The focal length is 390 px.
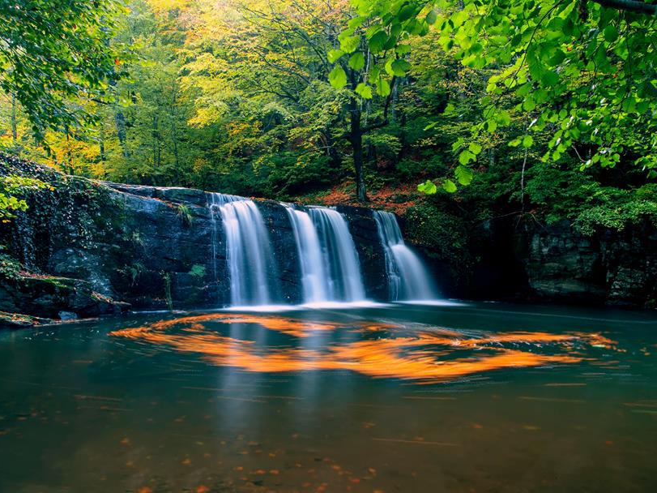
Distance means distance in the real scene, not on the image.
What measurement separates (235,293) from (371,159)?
12647 mm

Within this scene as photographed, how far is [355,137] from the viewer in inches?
675

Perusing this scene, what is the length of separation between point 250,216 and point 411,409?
33.1ft

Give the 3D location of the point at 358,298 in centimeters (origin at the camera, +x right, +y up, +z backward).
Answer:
(101, -180, -1361)

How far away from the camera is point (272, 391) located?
374cm

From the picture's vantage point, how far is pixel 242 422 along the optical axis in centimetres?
288

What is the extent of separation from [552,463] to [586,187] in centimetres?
1231

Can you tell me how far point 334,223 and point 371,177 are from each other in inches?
267

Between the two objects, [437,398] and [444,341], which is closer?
[437,398]

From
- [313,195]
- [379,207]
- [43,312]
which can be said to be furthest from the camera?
[313,195]

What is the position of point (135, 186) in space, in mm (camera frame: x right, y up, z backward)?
(-5733, 1768, -11353)

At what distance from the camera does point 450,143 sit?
18.6m

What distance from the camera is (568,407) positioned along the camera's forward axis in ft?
11.1

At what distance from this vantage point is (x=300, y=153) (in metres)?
20.3

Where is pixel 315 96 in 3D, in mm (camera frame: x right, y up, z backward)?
(-577, 6313, -16570)

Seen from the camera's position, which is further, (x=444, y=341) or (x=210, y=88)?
(x=210, y=88)

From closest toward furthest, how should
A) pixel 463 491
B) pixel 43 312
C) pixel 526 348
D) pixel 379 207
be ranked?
pixel 463 491 < pixel 526 348 < pixel 43 312 < pixel 379 207

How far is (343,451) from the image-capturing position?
245cm

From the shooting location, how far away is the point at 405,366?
4.86 meters

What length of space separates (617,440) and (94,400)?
13.0 ft

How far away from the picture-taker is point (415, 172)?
19.4 m

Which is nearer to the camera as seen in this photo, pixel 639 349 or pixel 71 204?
pixel 639 349

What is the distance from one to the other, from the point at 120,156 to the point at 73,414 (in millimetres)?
17150
